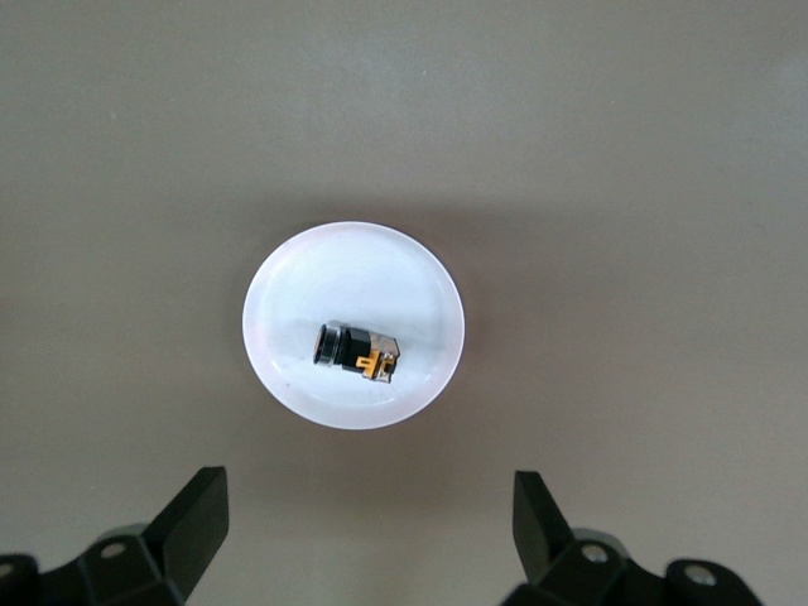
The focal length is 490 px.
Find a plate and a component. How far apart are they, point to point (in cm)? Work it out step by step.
Plate: pixel (366, 277), depth ≈ 41.4 cm
Component: pixel (366, 352), depth ≈ 39.6 cm
Offset in the image plane ≈ 6.2 cm
Depth offset = 41.4 − 39.6 = 1.8 cm
Total distance = √(offset in the image plane² + depth offset²) = √(6.2² + 1.8²) = 6.5 cm
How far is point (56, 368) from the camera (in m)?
0.44
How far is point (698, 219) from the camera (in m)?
0.41
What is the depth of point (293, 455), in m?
0.47
